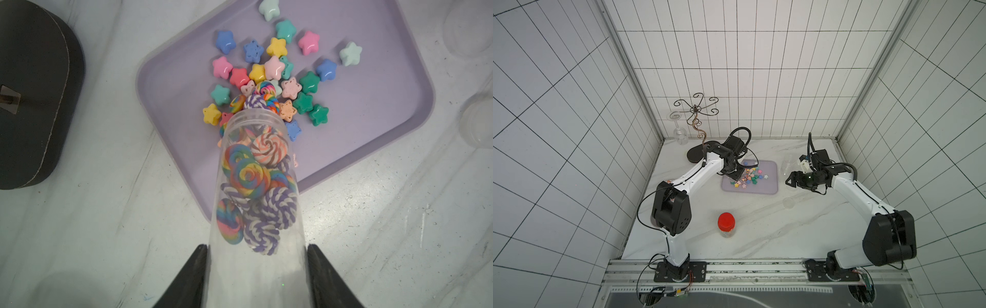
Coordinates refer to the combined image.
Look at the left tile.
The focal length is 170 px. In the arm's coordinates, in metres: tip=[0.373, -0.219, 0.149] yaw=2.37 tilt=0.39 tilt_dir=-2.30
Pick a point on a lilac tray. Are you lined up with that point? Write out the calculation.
Lilac tray: at (373, 79)
Spot straight below the gripper: (255, 252)
Offset right in the picture ≈ 0.135 m
Offset up in the picture ≈ 0.123 m
Picture right, in the arm's axes = (cos(yaw), sin(yaw)) = (cos(2.37), sin(2.37)) = (-0.717, 0.697)
Picture up, in the arm's axes = (-sin(yaw), cos(yaw)) = (-0.697, -0.717)
Move = offset right × picture right + offset up × picture up = 0.135 × (-0.717, 0.697) + 0.123 × (-0.697, -0.717) = (-0.183, 0.006) m
Target = tip + move = (0.373, -0.219) + (-0.183, 0.006) = (0.190, -0.213) m
Length of the move = √((-0.183)² + 0.006²) = 0.183 m
Lined up (within 0.02 m)? 0.183 ≥ 0.02, so no
